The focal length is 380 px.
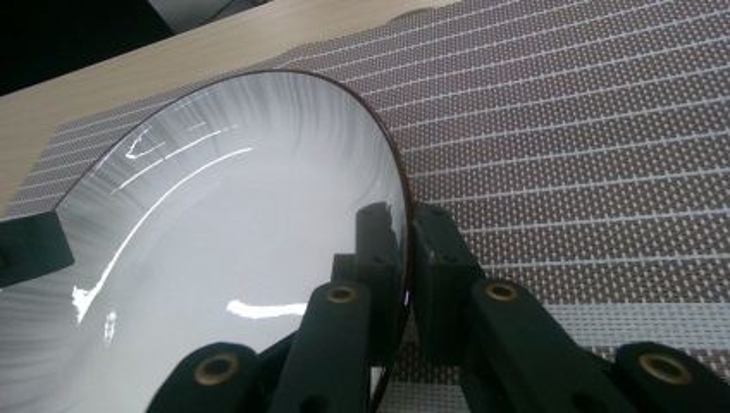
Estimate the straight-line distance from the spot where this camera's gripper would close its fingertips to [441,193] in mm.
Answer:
38

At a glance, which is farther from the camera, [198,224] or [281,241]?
[198,224]

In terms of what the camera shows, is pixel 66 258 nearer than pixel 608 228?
No

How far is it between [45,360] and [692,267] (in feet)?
0.750

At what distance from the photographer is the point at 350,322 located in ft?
0.202

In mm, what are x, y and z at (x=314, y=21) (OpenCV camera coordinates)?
(-32, -118, 238)

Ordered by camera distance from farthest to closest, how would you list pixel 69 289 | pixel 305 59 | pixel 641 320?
1. pixel 305 59
2. pixel 69 289
3. pixel 641 320

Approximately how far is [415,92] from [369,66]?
0.121 ft

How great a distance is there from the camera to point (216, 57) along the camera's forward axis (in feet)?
0.865

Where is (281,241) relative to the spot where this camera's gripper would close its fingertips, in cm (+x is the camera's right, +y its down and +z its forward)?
(-4.2, 0.7, 3.6)

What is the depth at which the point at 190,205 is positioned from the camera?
182mm

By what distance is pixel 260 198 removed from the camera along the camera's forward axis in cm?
16.6

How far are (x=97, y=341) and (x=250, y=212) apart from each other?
0.087 metres

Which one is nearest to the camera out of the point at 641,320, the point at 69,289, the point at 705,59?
the point at 641,320

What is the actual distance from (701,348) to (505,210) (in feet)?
0.201

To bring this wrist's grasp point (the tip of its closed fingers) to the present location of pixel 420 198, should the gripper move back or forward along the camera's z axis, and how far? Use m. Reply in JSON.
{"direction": "forward", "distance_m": 0.032}

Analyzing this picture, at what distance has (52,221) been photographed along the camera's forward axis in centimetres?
14.1

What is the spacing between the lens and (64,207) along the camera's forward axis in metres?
0.174

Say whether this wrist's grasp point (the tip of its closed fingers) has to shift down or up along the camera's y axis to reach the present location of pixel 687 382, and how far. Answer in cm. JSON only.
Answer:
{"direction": "down", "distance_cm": 1.8}

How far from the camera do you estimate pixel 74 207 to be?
176mm

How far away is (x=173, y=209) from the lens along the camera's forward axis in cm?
18.4

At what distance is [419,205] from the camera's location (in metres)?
0.099

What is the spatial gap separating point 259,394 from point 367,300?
0.075ft

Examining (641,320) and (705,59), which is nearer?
(641,320)

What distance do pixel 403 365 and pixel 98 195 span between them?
0.164m

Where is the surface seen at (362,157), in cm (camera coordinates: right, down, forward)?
(-0.1, -1.7, 13.0)

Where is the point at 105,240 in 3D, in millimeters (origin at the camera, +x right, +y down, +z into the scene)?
(-126, 16, 181)
